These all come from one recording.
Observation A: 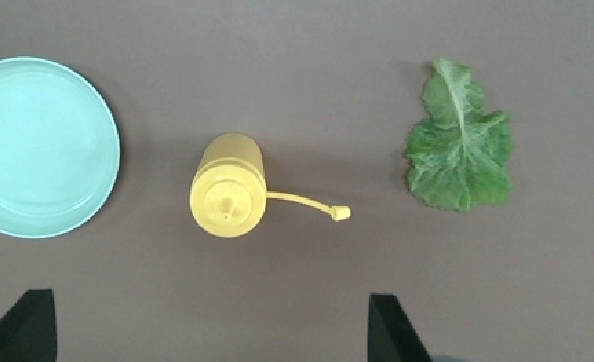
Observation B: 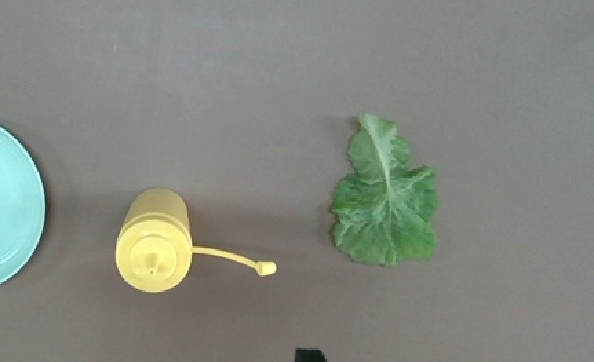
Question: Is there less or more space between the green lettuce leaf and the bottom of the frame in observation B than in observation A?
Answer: Less

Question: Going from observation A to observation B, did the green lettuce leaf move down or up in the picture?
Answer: Down

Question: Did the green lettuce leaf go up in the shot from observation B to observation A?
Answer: Yes

